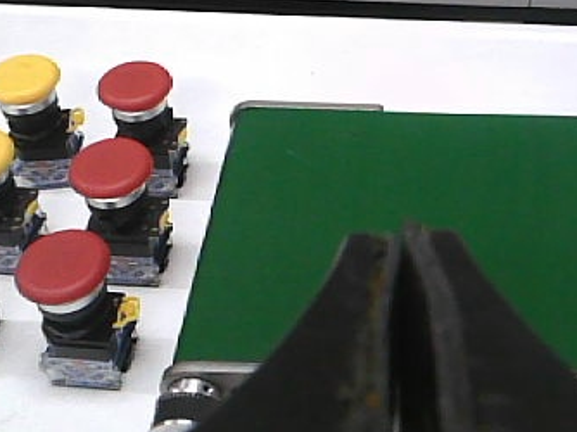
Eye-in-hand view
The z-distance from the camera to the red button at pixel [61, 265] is 35.6 centimeters.
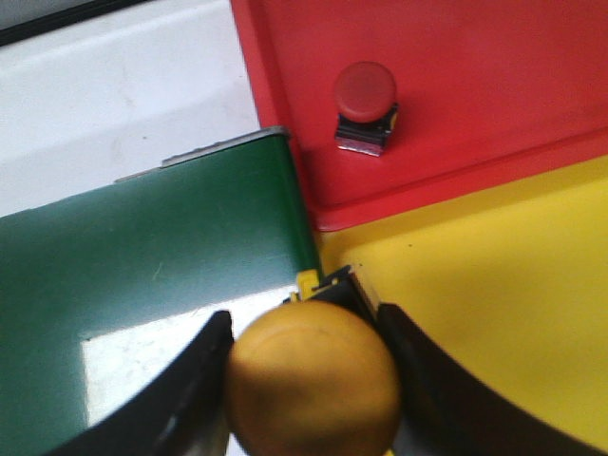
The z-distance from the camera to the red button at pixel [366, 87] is 27.9 centimeters.
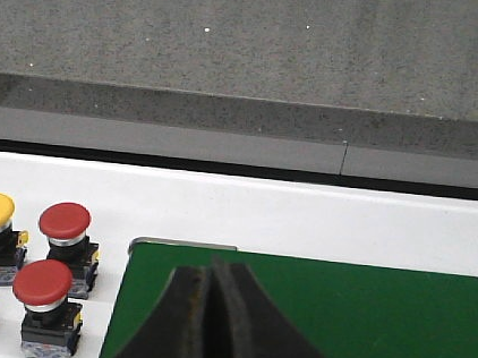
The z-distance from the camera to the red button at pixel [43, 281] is 36.8 centimeters.
